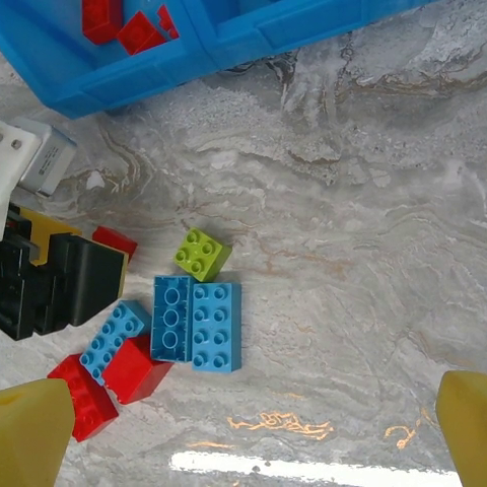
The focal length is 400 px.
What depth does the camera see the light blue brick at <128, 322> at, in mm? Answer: 310
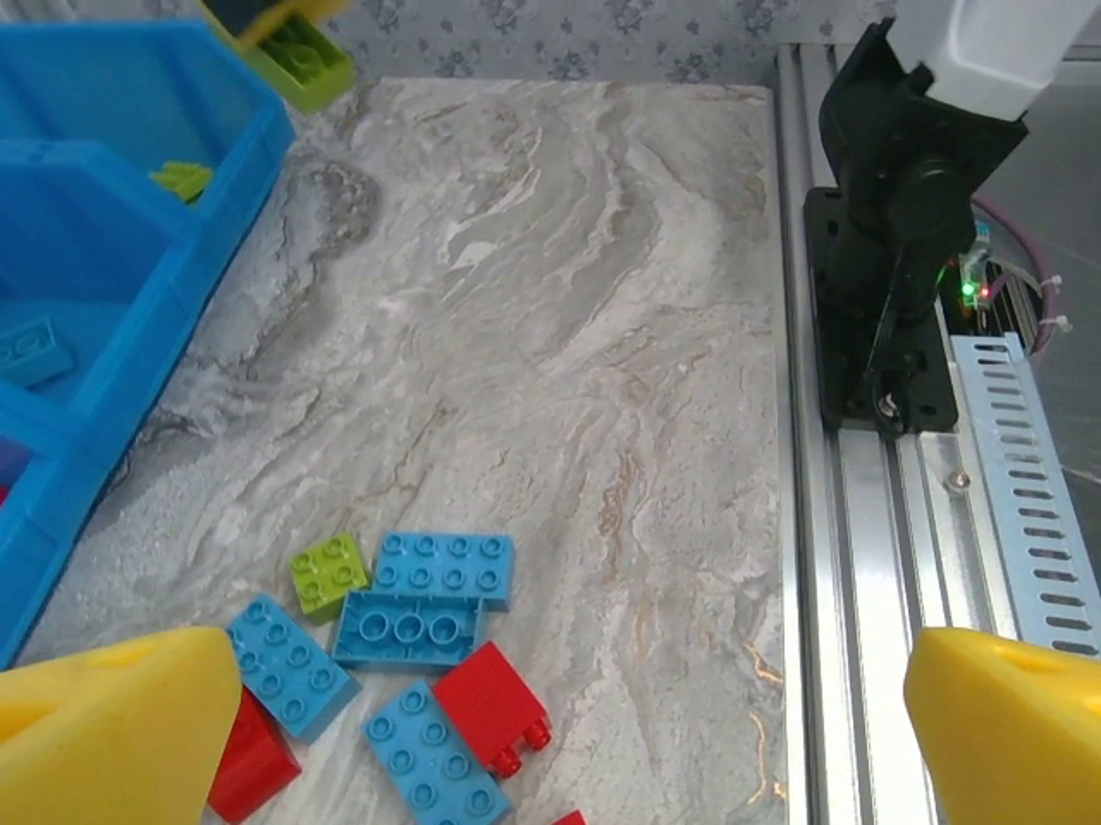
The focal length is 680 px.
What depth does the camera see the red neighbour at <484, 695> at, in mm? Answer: 273
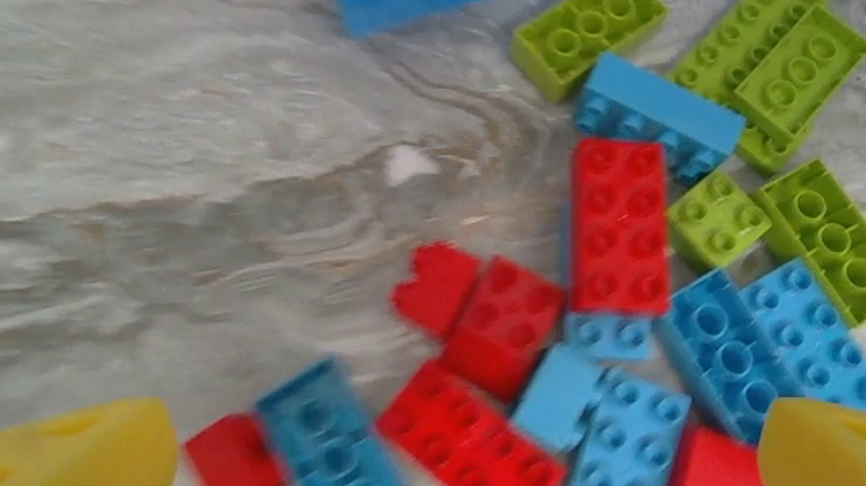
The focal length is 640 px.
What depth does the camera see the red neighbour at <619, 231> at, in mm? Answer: 228
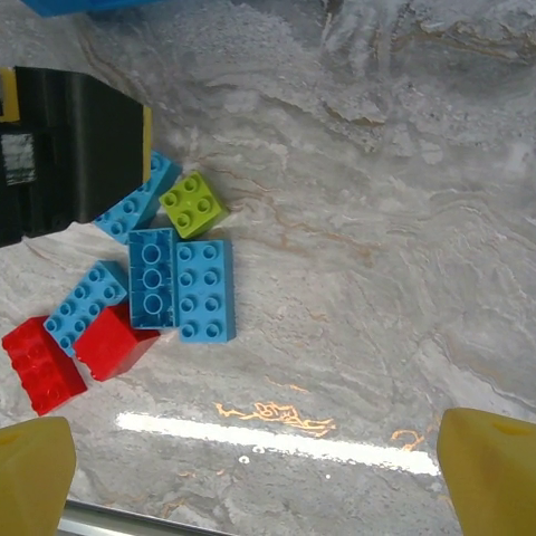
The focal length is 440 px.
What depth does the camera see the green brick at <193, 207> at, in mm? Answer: 275
